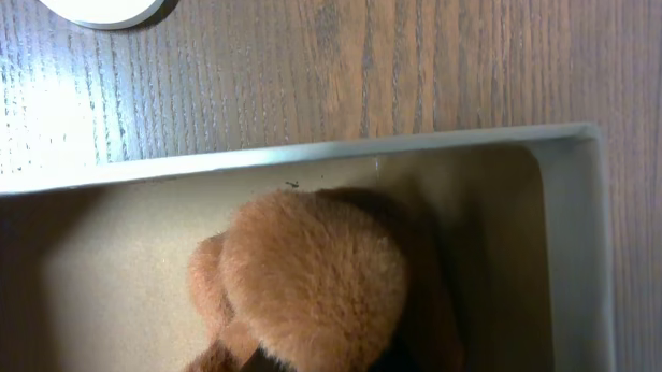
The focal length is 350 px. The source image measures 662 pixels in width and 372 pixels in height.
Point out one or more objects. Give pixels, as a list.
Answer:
- brown plush toy (312,275)

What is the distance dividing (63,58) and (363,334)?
145 mm

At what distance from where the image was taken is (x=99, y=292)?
13.2cm

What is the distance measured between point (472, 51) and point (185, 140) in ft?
0.461

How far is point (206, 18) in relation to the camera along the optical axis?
0.464 ft

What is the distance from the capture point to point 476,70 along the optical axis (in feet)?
0.565

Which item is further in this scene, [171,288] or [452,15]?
[452,15]

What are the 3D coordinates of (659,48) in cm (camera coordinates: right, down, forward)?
(18.8, -7.8, 19.9)

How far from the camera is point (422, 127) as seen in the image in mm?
167

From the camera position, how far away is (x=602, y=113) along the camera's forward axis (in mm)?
192

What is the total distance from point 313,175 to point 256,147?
0.089 ft

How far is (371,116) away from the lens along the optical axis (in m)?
0.160

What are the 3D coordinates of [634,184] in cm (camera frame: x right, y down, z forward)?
(17.6, -0.1, 20.0)

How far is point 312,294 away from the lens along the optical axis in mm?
67

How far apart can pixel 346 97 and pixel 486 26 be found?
82 millimetres

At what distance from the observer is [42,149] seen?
0.129 m
